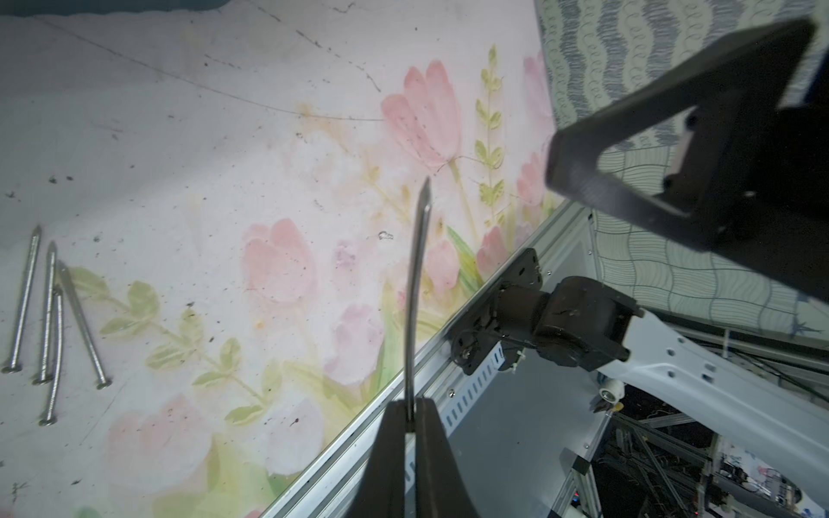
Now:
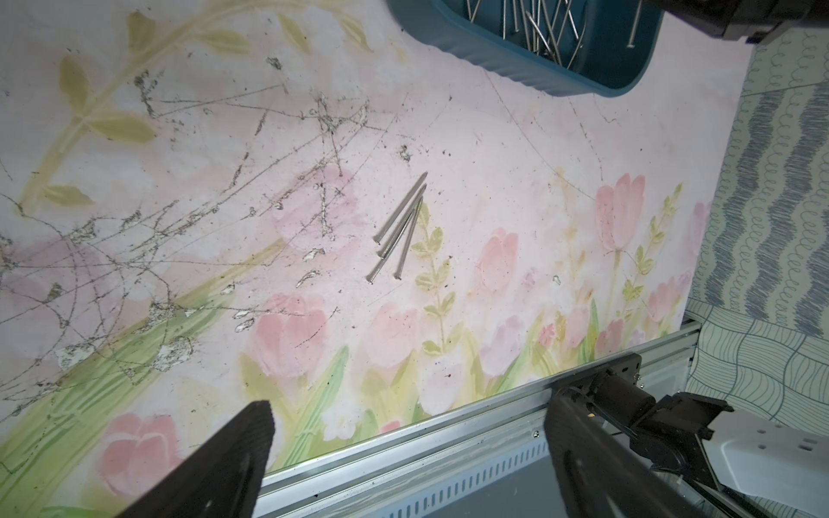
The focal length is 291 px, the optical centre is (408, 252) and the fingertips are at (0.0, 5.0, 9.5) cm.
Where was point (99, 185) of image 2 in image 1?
out of view
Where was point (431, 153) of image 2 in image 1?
[25, 194]
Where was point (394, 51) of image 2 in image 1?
out of view
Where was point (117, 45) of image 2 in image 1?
out of view
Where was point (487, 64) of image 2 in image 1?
out of view
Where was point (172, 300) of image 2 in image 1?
out of view
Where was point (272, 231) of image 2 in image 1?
out of view
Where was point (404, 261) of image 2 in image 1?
[102, 357]
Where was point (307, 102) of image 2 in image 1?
out of view
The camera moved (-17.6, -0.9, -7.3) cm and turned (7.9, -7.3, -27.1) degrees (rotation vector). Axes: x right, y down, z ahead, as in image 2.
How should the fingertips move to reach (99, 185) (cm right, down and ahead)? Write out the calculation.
In image 1: out of view, so can't triangulate
Depth ≈ 17.7 cm
Right of the camera ≈ -18.9 cm
Down from the camera ≈ -3.8 cm
From the fingertips = (right, down, depth) − fingertips = (-18.9, -3.8, 17.7) − (0.0, 5.0, 9.5) = (-18.9, -8.8, 8.2) cm
Would closing now pinch that exact spot? no
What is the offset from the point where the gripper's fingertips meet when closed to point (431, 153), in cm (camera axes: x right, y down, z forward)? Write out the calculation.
In image 1: (25, 194)
Lens distortion: small
With the camera's turn undone = (25, 194) rotated by (-7.9, 7.3, 27.1) degrees = (172, 107)
Parallax in x = 172 − 431 = -259 px
Pixels from centre = 172 − 408 = -236 px
Depth = (focal length × move right − pixels from centre × move ahead) ÷ parallax = (291 × (-17.6) − (-236) × (-7.3)) ÷ (-259) = (-5121.6 − 1722.8) ÷ (-259) = -6844.4 ÷ (-259) = 26.4 cm
Right of the camera ≈ 2.1 cm
Down from the camera ≈ -8.4 cm
From the fingertips = (right, down, depth) − fingertips = (2.1, -8.4, 26.4) − (0.0, 5.0, 9.5) = (2.1, -13.4, 16.9) cm
Would closing now pinch that exact spot? no
